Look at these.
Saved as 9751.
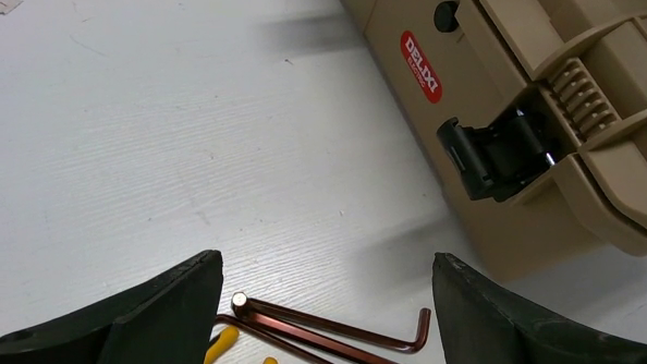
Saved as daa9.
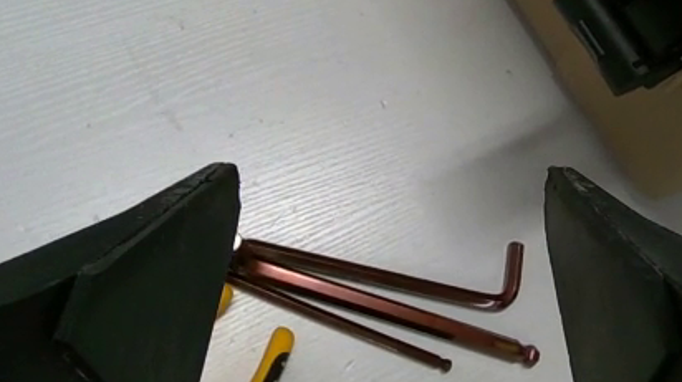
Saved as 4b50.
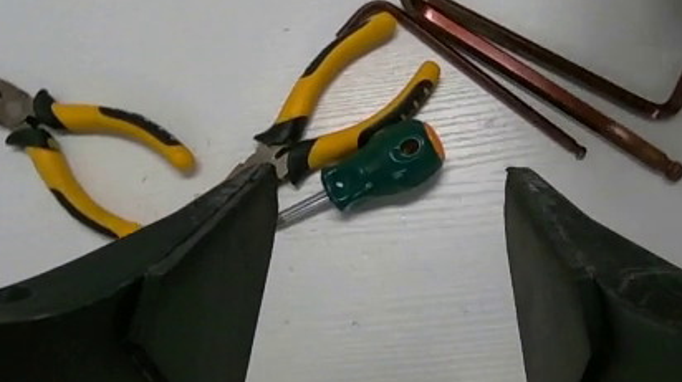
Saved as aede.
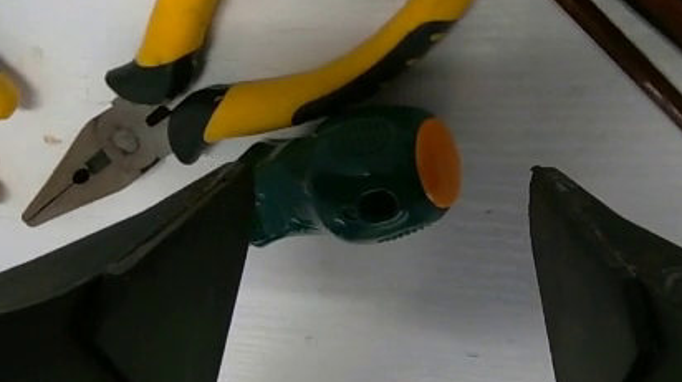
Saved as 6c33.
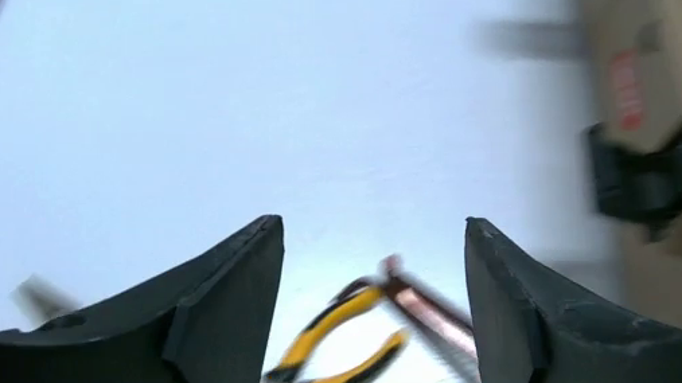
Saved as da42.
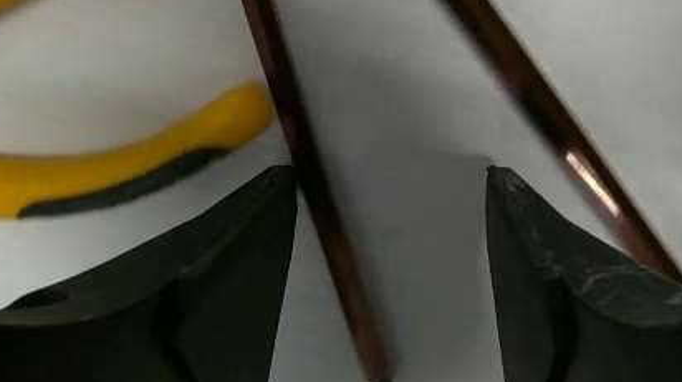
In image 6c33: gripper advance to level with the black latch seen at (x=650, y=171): 11.4 centimetres.
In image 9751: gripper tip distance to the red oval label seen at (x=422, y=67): 29.3 centimetres.
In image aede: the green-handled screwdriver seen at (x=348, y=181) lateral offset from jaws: Left 0.9 centimetres.
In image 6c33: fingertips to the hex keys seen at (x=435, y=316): 26.5 centimetres.
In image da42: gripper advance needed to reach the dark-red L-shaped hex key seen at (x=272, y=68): 1.3 centimetres.
